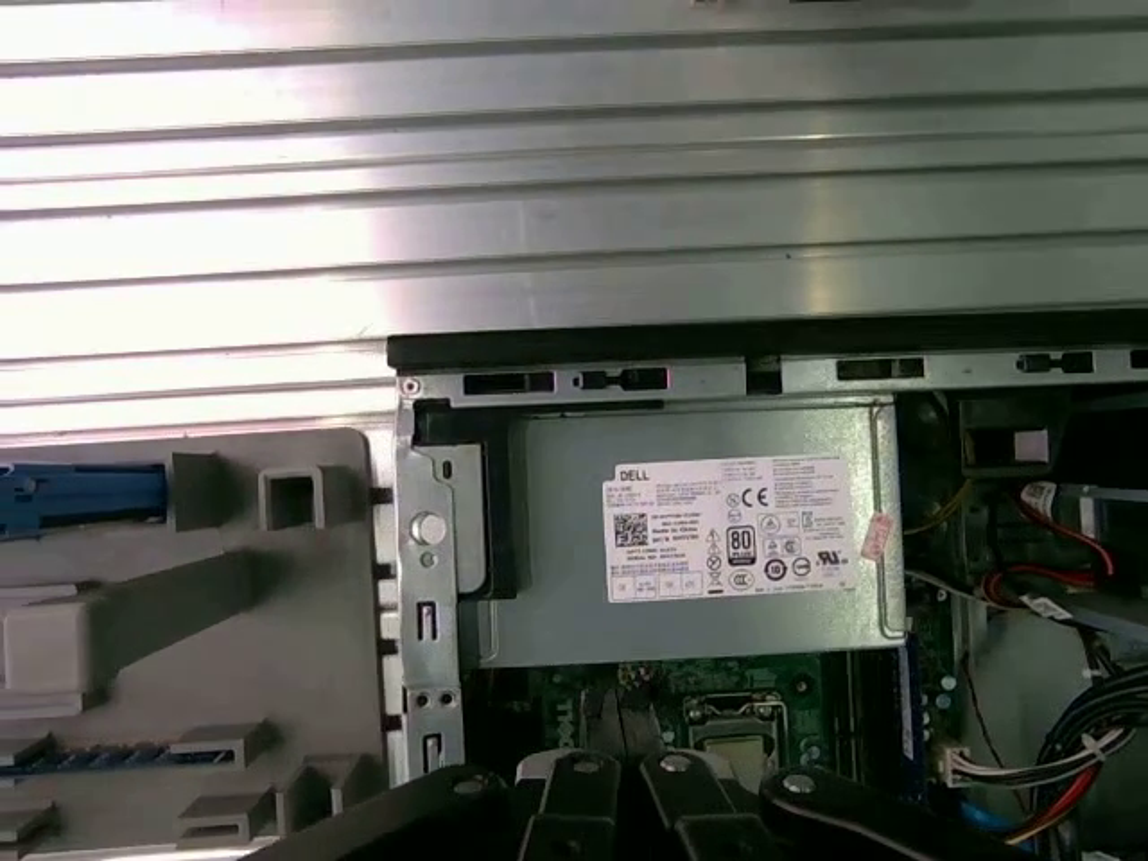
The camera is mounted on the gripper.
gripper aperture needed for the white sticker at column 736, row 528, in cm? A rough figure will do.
4 cm.
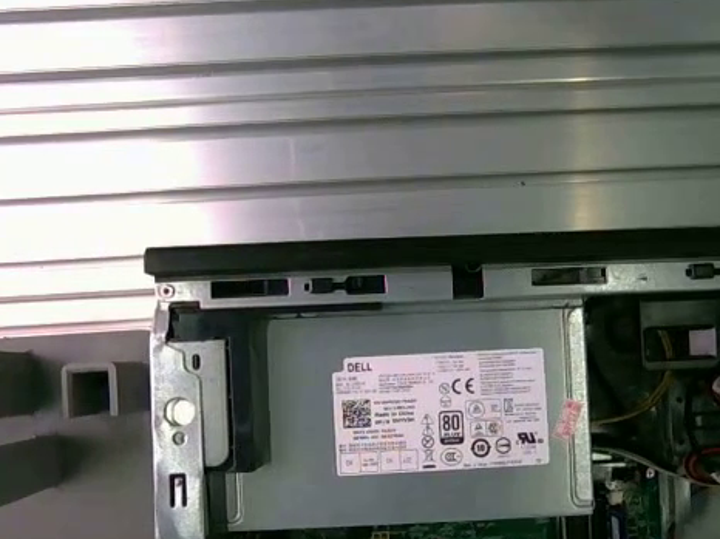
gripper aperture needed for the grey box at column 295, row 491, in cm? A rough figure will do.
8 cm.
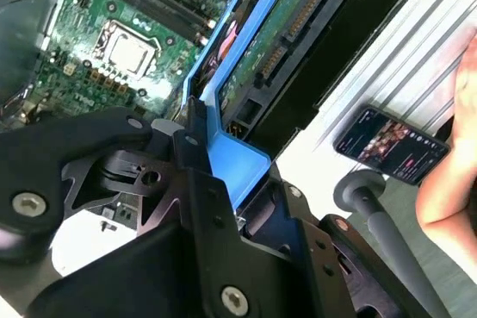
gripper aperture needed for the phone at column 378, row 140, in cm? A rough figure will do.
8 cm.
